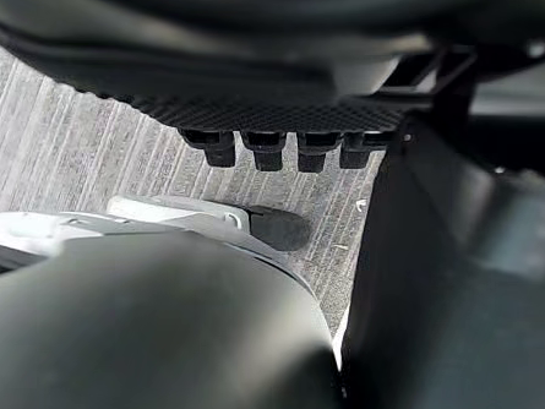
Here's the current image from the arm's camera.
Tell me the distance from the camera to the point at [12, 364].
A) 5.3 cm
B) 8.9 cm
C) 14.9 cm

A

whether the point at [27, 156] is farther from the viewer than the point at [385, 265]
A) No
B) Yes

B

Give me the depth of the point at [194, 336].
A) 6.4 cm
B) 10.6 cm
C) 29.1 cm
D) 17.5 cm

A

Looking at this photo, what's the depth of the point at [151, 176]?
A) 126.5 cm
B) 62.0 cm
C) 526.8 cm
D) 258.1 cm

B

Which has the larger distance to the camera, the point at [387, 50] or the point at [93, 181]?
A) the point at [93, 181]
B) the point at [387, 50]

A

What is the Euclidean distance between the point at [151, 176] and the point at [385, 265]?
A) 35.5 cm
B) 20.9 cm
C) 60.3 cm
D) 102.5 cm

C

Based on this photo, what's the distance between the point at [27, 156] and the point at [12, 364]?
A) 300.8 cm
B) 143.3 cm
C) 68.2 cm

C

